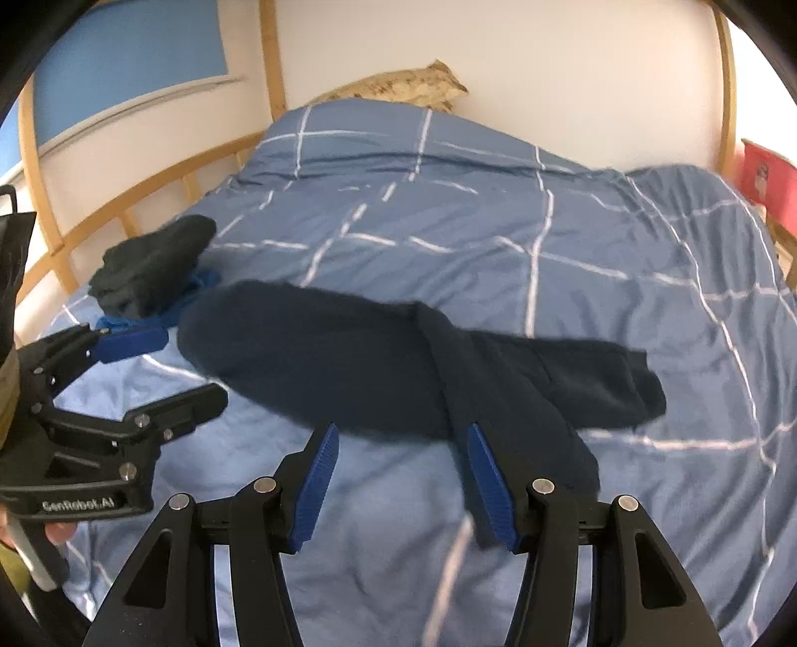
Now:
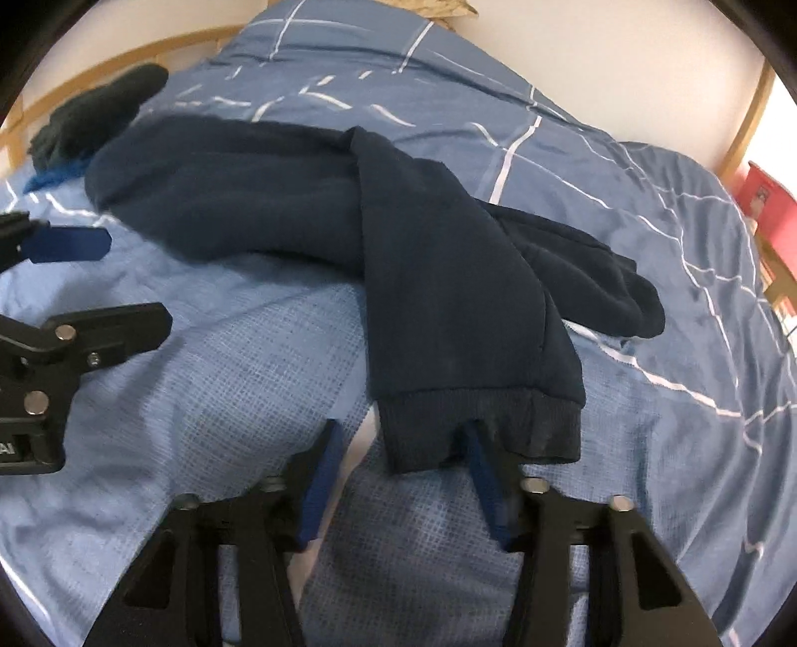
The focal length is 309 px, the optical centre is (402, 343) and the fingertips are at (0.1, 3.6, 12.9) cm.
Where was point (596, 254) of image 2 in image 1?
[612, 361]
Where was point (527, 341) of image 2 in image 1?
[556, 463]
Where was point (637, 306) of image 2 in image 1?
[642, 402]
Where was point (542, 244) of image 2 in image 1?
[568, 370]
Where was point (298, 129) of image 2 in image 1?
[367, 303]
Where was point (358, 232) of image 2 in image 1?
[445, 411]
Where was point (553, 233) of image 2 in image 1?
[577, 353]
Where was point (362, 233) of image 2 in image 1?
[448, 412]
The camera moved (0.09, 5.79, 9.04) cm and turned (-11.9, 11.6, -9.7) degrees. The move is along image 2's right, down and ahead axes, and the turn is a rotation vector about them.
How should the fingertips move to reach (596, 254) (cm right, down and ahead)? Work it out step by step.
In image 1: (612, 361)
Lens distortion: too large to triangulate
Depth by eye ≈ 18.6 cm
Right of the camera ≈ 14.2 cm
Down from the camera ≈ -6.6 cm
Offset = (right, down, depth) − fingertips = (14.2, -6.6, 18.6) − (0.1, 3.6, 12.9) = (14.1, -10.2, 5.7) cm
Between the fingers? no
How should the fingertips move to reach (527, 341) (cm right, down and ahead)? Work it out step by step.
In image 1: (556, 463)
Lens distortion: too large to triangulate
Depth by eye ≈ 12.6 cm
Right of the camera ≈ 5.4 cm
Down from the camera ≈ -0.1 cm
Offset = (right, down, depth) − fingertips = (5.4, -0.1, 12.6) − (0.1, 3.6, 12.9) = (5.3, -3.7, -0.3) cm
Between the fingers? no
